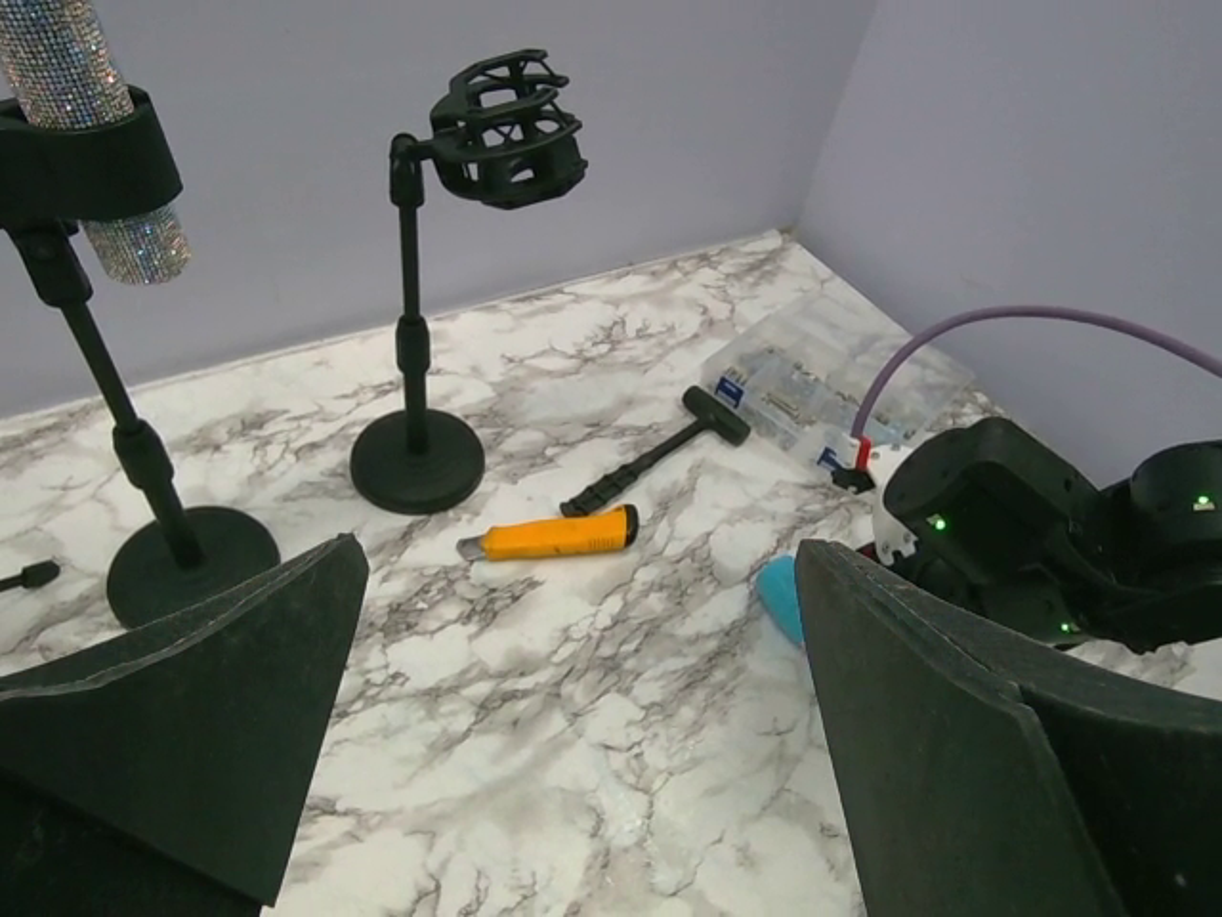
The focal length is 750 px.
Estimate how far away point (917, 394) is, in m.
0.804
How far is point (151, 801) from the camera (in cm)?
8.0
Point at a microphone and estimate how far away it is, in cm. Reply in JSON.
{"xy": [58, 62], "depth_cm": 28.7}
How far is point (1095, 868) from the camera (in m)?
0.063
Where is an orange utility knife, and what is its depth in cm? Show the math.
Location: (613, 530)
Endpoints: (463, 555), (638, 524)
Size in pixels = √((638 − 463)² + (555 − 524)²) = 178 px
Real size ≈ 13.9 cm
Distance from the camera = focal length × real size ÷ size in pixels = 750 × 13.9 ÷ 178 = 58.6 cm
